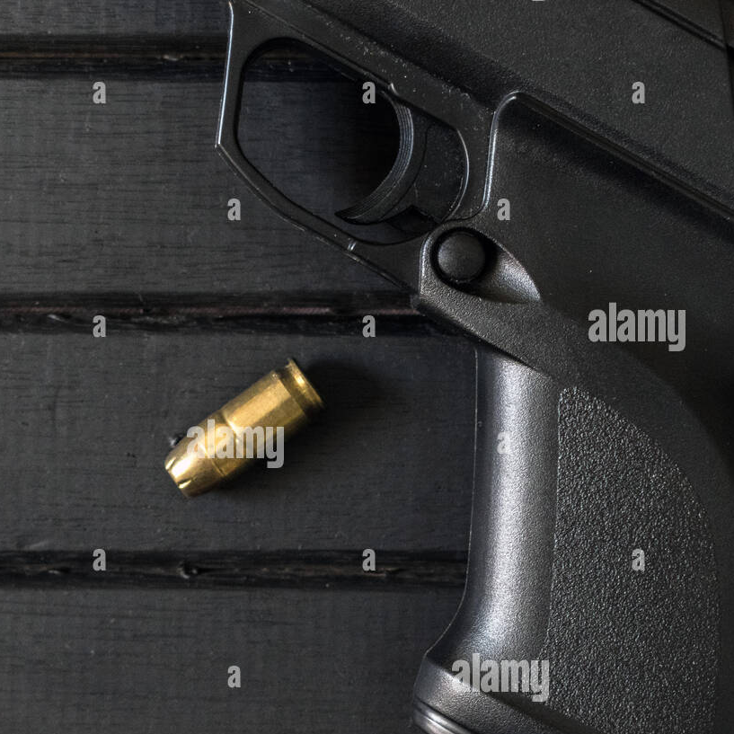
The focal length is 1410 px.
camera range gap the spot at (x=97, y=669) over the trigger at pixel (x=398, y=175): 3.6 cm
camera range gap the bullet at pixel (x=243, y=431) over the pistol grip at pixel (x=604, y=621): 3.6 cm
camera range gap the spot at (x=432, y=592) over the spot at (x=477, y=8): 4.8 cm
